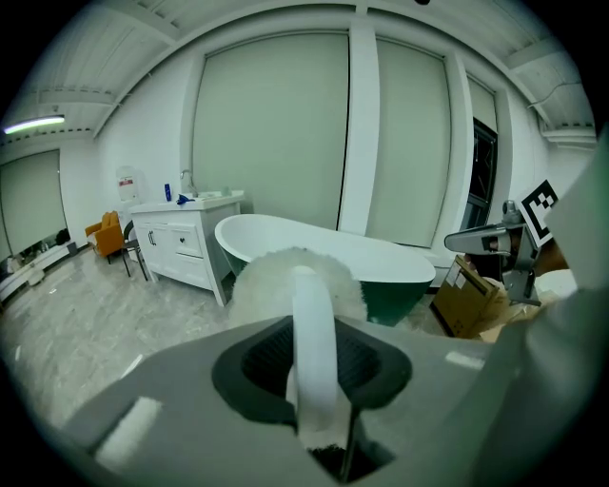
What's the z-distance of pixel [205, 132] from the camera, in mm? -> 1014 mm
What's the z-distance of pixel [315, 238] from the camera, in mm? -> 1076 mm
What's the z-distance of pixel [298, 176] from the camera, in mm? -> 1110 mm
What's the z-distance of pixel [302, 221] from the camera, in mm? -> 1253 mm
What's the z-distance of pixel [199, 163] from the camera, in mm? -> 1137 mm
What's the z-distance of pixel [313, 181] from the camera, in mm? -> 1111 mm
